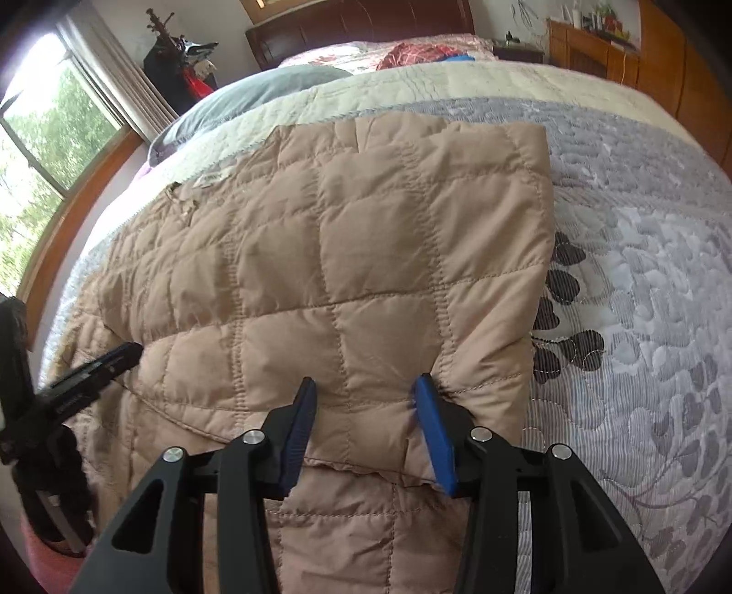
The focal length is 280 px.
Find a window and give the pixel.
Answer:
[41, 151]

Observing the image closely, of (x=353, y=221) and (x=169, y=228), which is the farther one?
(x=169, y=228)

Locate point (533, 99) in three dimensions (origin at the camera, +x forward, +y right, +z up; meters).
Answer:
(0.190, 0.178, 0.224)

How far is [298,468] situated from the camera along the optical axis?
0.249ft

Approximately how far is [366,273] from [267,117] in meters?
0.375

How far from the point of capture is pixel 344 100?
10.83 inches

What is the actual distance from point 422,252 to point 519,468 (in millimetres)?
88

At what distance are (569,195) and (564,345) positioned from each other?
103 millimetres

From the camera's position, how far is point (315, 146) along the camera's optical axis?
0.193 metres

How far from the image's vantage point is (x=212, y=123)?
592 mm

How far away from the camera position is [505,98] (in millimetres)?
199

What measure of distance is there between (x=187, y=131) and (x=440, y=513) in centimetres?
103.4

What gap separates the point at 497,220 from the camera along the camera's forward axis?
10.4 centimetres

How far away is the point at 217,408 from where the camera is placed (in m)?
0.120

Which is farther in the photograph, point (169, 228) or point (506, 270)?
point (169, 228)

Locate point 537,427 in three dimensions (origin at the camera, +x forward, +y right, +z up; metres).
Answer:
(0.095, 0.073, -0.050)

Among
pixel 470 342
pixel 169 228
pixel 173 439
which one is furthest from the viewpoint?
pixel 169 228

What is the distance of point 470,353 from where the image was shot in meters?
0.097

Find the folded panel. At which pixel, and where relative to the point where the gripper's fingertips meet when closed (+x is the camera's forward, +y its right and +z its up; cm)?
(389, 256), offset (-1.4, 0.9, 5.9)
